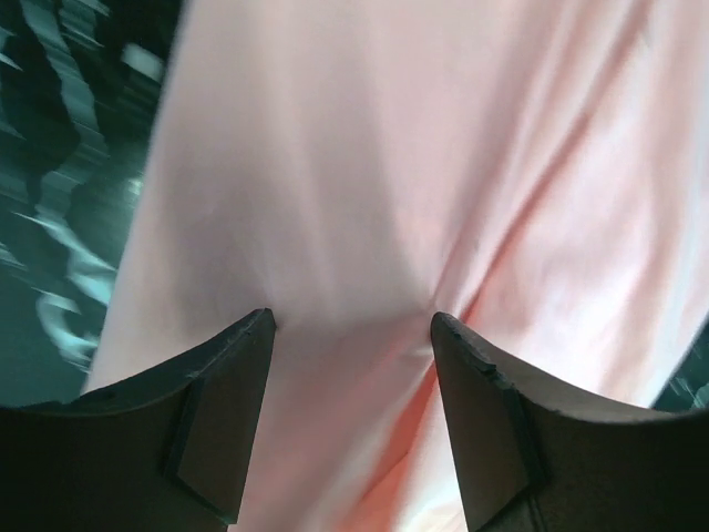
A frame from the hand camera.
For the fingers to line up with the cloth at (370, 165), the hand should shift 6 mm to the right.
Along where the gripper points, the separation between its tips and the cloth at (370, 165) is 33 mm.
